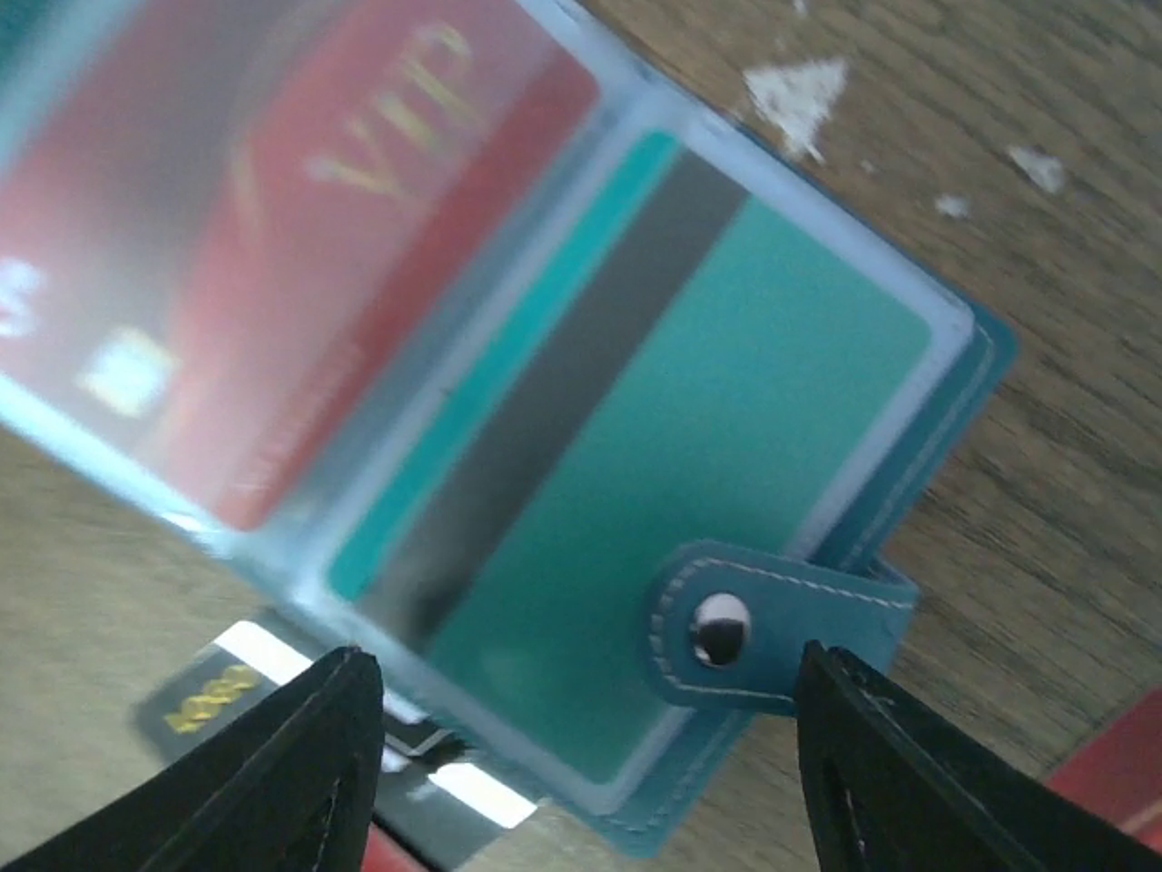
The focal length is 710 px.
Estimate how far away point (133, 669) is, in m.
0.114
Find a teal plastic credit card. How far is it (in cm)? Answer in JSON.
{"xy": [699, 376], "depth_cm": 10.6}
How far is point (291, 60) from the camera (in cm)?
9.6
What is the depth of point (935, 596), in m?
0.118
